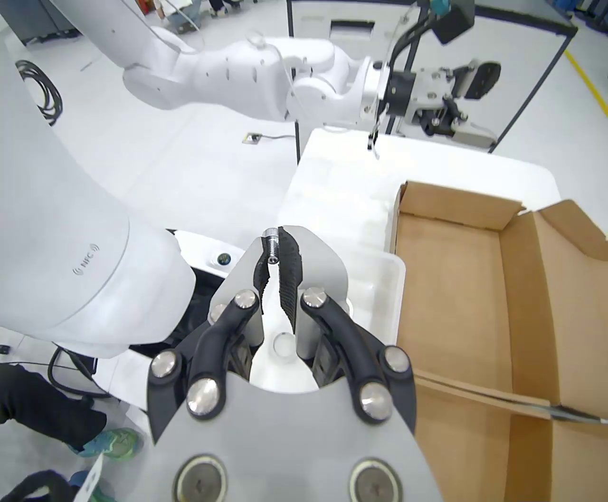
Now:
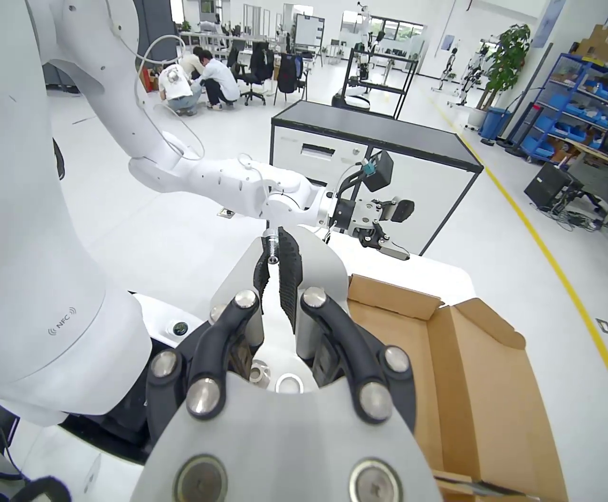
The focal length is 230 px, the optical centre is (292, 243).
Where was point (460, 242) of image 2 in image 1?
[528, 143]
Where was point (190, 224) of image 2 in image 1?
[217, 156]
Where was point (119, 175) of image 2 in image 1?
[138, 115]
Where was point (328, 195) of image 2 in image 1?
[376, 66]
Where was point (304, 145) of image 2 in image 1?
[333, 23]
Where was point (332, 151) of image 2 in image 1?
[371, 24]
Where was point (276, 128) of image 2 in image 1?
[294, 5]
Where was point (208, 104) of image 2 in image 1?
[211, 12]
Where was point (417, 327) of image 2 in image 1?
[487, 240]
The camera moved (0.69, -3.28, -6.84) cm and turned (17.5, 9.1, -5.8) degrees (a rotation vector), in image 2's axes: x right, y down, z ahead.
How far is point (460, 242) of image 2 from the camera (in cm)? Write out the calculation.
In image 1: (528, 143)
Lens distortion: too large to triangulate
Depth ≈ 188.5 cm
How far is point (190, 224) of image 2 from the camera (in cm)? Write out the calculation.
In image 1: (217, 156)
Lens distortion: small
With the camera's turn undone = (217, 156) rotated by (-17.5, -9.1, 5.8) degrees = (187, 218)
Parallax in y = 218 - 224 = -6 px, too small to triangulate
Depth ≈ 163.3 cm
